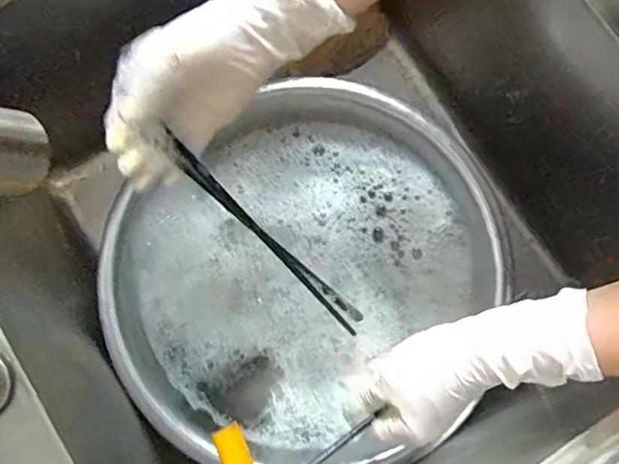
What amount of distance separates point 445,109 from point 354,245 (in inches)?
7.82

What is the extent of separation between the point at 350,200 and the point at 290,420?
0.757 ft

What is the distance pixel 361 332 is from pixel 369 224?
4.37 inches

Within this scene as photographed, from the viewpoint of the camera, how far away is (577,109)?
0.592 m

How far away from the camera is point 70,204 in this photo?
625mm

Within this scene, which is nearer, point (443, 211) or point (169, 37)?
point (169, 37)

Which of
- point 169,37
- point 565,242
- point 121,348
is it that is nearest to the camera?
point 169,37

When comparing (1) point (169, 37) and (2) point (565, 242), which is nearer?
(1) point (169, 37)

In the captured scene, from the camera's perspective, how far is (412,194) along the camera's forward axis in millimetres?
569

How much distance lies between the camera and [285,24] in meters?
0.362

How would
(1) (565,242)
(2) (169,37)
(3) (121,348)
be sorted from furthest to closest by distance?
(1) (565,242) → (3) (121,348) → (2) (169,37)

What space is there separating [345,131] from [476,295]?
21.8 centimetres

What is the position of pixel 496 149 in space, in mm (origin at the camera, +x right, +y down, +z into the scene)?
(213, -94, 623)

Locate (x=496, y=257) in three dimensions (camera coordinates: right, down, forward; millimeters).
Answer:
(189, 25, 553)

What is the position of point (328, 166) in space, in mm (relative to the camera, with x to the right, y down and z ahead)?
(20, -70, 583)

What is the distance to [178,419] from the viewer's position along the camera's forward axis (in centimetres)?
52.6

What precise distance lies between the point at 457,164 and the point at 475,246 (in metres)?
0.087

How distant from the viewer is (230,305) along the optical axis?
1.863ft

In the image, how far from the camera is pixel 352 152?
1.907ft

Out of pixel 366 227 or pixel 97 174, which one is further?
pixel 97 174

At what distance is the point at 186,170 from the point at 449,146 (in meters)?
0.288

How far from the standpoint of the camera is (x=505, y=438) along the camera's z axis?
0.457 meters

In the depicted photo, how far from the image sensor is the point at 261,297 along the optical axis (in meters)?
0.561
